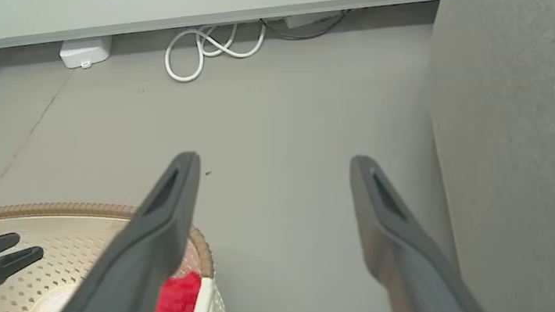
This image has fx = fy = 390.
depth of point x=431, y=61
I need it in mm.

398 millimeters

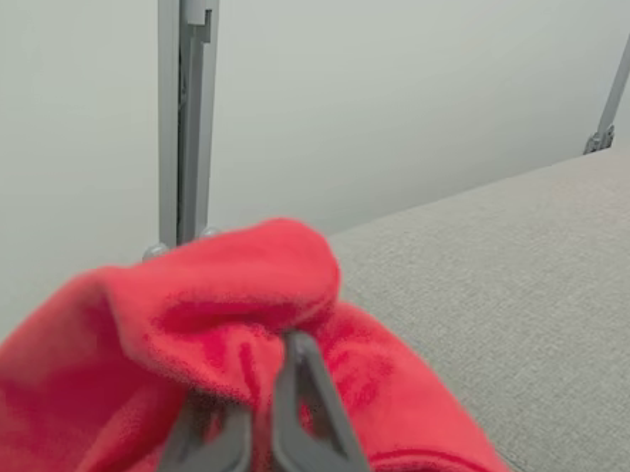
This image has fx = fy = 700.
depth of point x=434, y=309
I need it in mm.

533 millimeters

